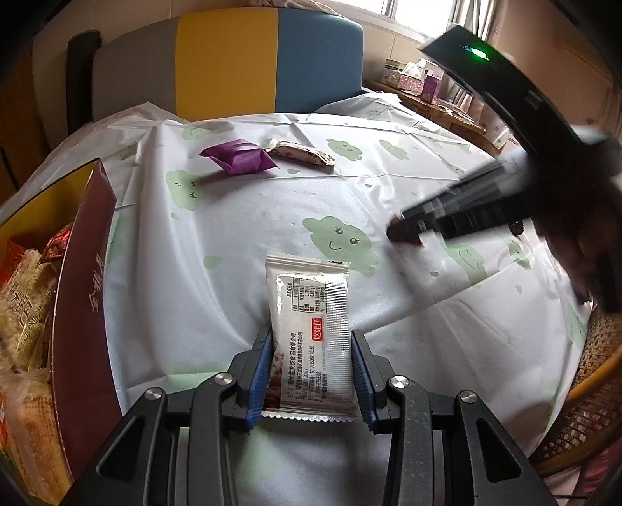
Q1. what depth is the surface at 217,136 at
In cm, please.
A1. 26.5 centimetres

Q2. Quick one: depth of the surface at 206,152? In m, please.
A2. 0.197 metres

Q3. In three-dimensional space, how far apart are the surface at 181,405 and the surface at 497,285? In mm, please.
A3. 252 millimetres

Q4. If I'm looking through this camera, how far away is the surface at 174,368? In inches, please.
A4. 3.8 inches

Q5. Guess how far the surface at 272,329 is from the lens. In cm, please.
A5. 11.2 centimetres

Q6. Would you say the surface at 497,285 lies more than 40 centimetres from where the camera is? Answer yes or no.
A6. no

